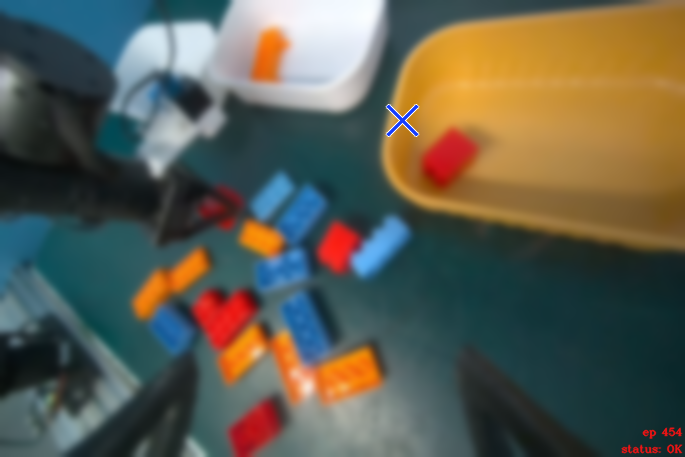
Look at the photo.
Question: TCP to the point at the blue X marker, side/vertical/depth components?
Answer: Right 8.2cm, up 5.7cm, forward 21.5cm

